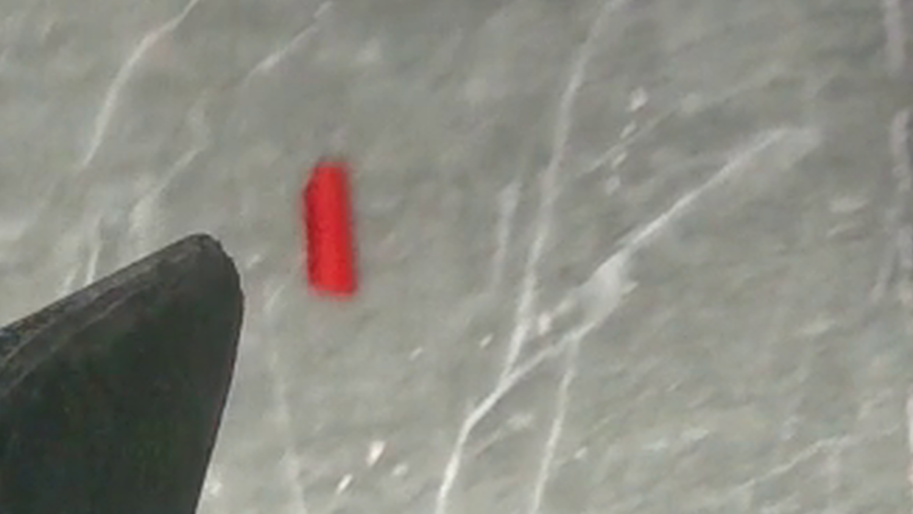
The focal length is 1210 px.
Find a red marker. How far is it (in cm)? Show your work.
Pixel: (333, 280)
Endpoints: (323, 163), (334, 294)
Apparent size = sqrt((334 - 323)**2 + (294 - 163)**2) = 131 px
Physical size ~ 4.1 cm
Depth = focal length * physical size / apparent size = 1210 * 4.1 / 131 = 37.9 cm
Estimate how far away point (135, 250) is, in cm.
37.0
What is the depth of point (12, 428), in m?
0.094
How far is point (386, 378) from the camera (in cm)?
38.8
